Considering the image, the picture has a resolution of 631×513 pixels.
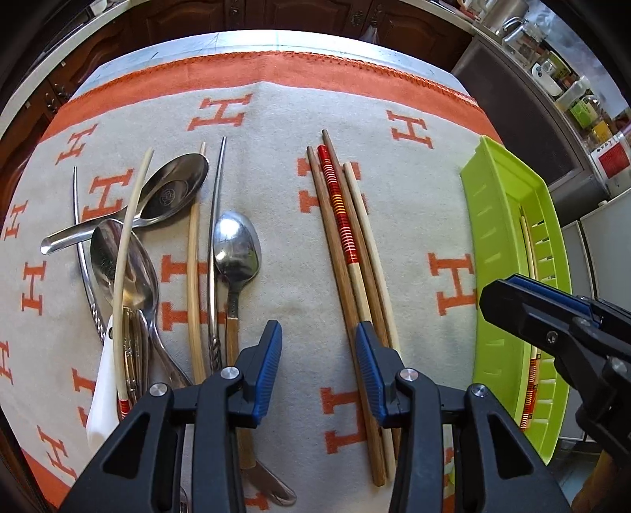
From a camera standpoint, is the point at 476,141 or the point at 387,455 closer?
the point at 387,455

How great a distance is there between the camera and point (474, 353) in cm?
14.4

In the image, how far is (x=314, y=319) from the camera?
13.3cm

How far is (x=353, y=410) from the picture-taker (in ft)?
0.400

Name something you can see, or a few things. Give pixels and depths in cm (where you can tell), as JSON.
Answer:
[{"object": "green tray", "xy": [497, 253], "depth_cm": 13.8}, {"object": "white ceramic spoon", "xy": [103, 395]}]

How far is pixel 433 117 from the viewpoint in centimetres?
21.0

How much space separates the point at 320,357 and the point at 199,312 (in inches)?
2.77

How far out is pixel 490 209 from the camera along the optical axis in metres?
0.147

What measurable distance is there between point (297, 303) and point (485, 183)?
0.565 feet

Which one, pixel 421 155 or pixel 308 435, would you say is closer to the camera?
pixel 308 435

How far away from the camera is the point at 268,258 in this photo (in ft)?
0.450

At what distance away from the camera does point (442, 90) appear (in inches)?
9.42

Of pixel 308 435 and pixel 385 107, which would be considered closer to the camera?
pixel 308 435

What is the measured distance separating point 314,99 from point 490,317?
21.2 centimetres

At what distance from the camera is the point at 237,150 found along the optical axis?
0.153m

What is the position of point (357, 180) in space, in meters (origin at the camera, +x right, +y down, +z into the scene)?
(0.030, -0.062, 0.163)

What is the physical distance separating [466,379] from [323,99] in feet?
0.855

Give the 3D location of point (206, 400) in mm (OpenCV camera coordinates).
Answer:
(-34, 41, 62)
